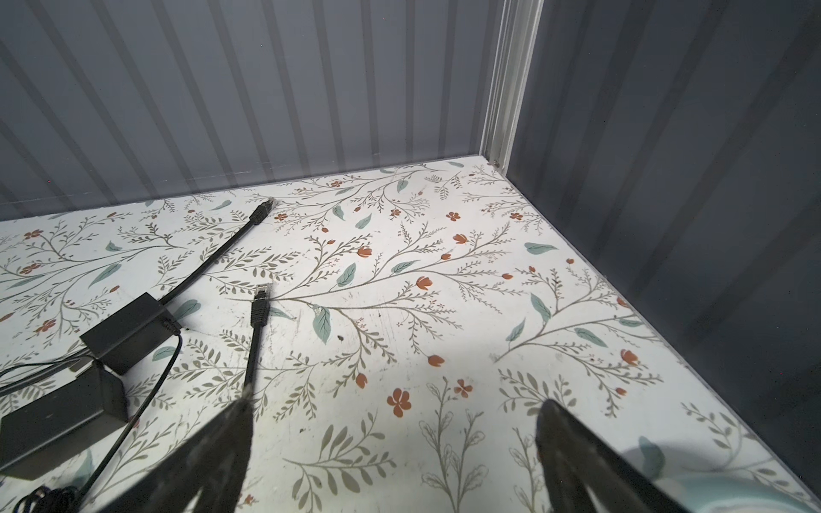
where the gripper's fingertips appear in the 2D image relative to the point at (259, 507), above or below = Above
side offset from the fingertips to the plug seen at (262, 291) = Left 12.2 centimeters
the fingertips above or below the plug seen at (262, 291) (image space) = Below
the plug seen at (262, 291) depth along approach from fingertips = 16.6 centimeters
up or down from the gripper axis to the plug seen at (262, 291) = Down
